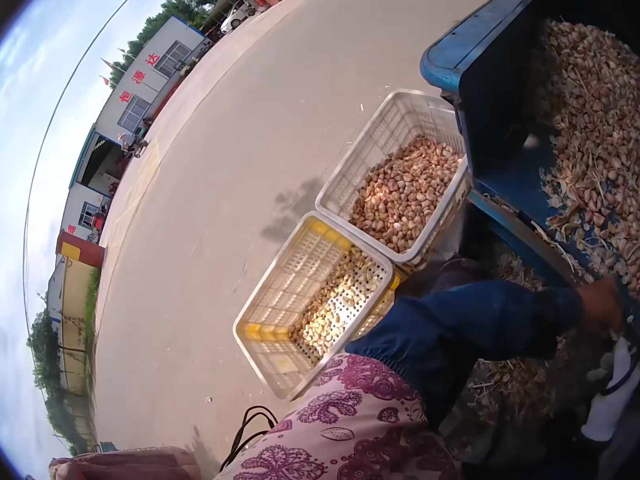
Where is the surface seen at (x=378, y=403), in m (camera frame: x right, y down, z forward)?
(0.040, 0.111, 0.136)

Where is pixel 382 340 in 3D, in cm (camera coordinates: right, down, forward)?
(5.5, 8.8, 19.7)

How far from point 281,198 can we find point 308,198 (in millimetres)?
205

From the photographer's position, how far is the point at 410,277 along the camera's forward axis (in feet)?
1.795

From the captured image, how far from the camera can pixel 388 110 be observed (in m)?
0.767

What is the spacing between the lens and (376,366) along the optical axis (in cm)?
17.0

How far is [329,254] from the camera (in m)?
0.973

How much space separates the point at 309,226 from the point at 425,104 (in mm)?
608

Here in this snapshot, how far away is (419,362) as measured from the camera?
0.552 ft

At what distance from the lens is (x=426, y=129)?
86.7cm

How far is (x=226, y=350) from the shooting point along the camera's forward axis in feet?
4.302

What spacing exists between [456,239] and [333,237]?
496 millimetres

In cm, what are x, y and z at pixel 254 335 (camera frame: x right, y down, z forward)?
(-25.6, 37.0, 88.2)

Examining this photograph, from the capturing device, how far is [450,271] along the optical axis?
0.333 metres

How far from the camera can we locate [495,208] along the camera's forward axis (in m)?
0.405
